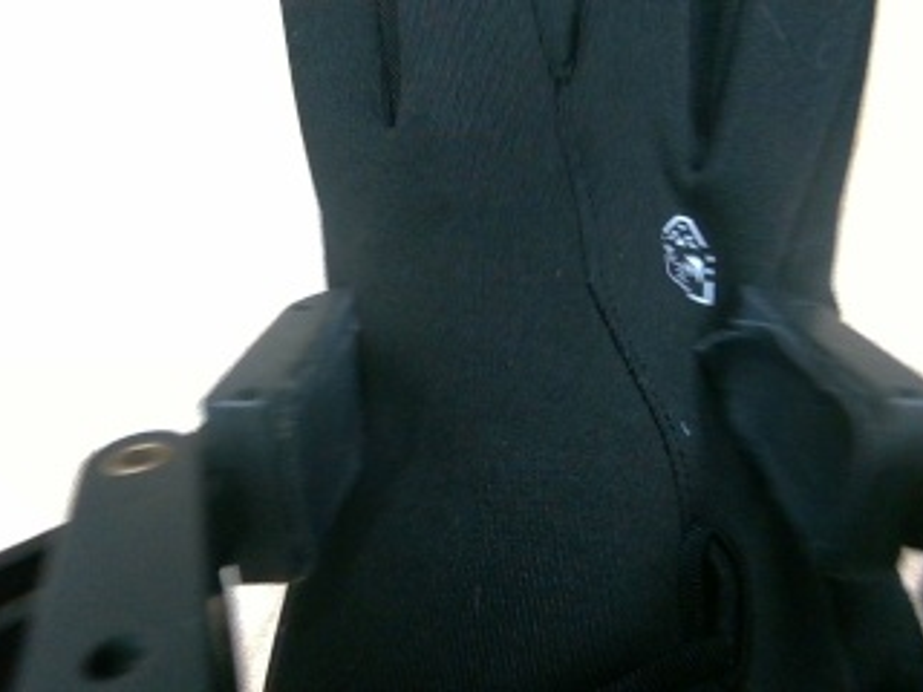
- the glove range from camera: 4.1 in
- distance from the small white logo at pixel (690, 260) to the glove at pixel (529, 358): 1.4 in
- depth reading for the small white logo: 4.4 in
